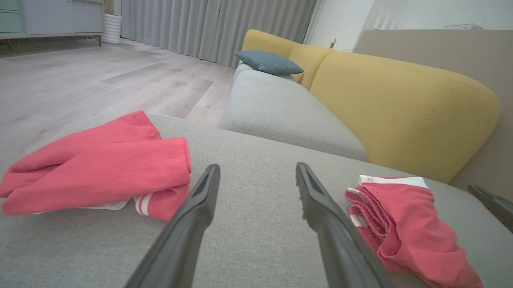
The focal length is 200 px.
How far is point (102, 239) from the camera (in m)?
0.188
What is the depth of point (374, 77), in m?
0.863
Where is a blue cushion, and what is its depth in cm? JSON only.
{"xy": [268, 61], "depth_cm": 161.6}
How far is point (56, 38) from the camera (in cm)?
208.8
